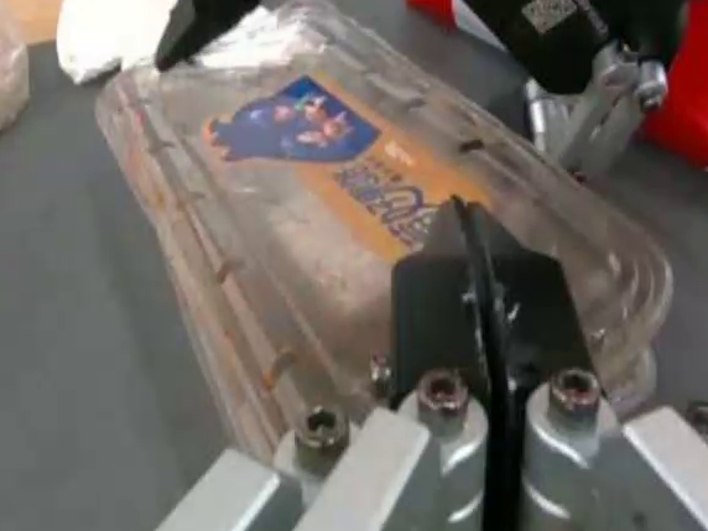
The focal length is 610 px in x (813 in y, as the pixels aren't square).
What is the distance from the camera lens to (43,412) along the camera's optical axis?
179 millimetres

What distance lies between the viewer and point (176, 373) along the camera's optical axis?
188 mm

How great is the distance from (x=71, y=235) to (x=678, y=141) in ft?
0.815

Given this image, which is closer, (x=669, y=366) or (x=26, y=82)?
(x=669, y=366)

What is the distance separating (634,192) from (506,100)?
0.083 meters

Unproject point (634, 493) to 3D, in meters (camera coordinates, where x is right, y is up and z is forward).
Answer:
(0.037, -0.023, 0.076)

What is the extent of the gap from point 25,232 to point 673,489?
0.778 feet

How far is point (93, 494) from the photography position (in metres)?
0.160

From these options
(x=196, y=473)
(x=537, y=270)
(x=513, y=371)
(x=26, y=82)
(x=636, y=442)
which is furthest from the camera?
(x=26, y=82)

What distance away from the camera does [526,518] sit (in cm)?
9.2

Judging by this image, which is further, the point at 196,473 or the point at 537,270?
the point at 196,473

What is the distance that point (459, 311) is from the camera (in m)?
0.108

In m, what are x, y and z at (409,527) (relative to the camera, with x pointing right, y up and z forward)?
(0.007, -0.026, 0.078)

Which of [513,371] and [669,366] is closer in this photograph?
[513,371]

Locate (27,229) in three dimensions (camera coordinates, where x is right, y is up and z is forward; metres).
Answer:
(-0.124, 0.011, 0.241)

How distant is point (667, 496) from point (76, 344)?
0.178 m

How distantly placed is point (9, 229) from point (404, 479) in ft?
0.711

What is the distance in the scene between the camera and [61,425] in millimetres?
176

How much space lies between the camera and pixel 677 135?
0.243m

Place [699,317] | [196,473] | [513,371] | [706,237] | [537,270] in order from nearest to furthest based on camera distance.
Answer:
[513,371], [537,270], [196,473], [699,317], [706,237]

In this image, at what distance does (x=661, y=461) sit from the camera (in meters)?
0.073

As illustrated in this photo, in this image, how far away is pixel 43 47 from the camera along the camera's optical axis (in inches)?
14.59

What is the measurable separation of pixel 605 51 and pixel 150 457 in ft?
0.475
